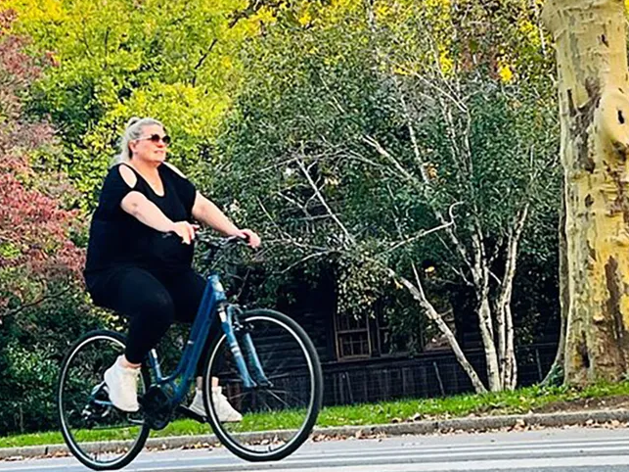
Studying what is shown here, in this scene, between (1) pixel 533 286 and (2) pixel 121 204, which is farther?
(1) pixel 533 286

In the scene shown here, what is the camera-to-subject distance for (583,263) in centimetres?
1581

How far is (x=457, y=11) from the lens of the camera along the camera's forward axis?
73.7 ft

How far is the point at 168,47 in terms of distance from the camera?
3593 centimetres

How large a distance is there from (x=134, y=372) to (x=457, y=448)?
3.16 meters

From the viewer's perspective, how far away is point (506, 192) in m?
21.6

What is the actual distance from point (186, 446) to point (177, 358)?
7.48m

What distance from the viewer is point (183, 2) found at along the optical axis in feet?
120

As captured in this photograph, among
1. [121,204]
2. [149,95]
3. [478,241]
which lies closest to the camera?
[121,204]

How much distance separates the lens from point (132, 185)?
21.1 feet

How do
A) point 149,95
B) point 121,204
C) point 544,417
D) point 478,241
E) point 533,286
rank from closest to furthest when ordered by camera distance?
1. point 121,204
2. point 544,417
3. point 478,241
4. point 533,286
5. point 149,95

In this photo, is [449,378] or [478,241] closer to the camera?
[478,241]

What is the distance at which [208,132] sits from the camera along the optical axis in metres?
31.5

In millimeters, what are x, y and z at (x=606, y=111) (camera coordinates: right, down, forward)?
(3940, -1687, 15349)

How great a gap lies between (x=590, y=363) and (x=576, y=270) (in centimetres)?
131

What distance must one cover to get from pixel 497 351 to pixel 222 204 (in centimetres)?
783

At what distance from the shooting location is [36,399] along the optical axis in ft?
91.6

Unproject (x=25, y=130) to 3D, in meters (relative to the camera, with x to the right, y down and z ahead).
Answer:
(-6.51, -2.37, 26.11)

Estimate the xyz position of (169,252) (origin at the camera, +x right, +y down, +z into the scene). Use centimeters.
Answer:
(-82, 9, 651)

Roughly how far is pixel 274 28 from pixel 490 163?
5.18 metres

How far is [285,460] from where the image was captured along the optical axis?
7.14 meters

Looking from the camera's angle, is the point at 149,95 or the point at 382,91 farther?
the point at 149,95

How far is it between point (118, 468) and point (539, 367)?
23455mm
